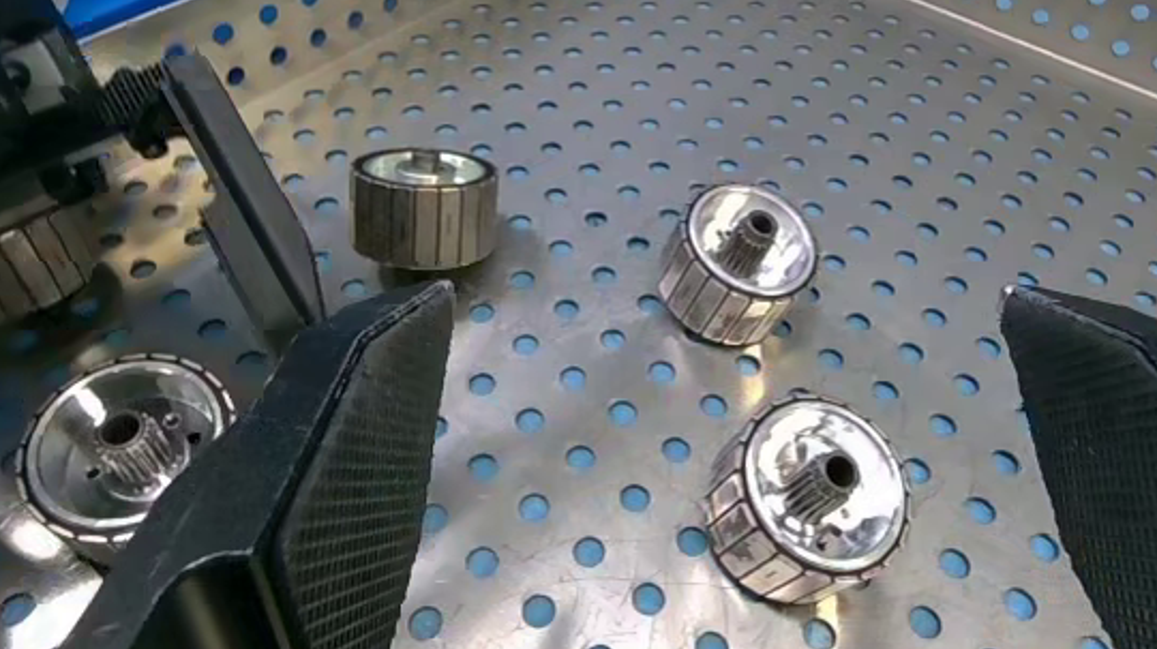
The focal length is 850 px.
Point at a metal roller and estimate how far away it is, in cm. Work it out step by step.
Position in the image: (423, 204)
Opposite edges: (354, 208), (496, 208)
Span in the image = 496 - 354 = 142 px
Actual span ≈ 3.4 cm
Distance from the camera = focal length × actual span / span in the image = 850 × 3.4 / 142 = 20.4 cm
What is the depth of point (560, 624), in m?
0.159
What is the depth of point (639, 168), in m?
0.253
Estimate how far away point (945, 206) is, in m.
0.253
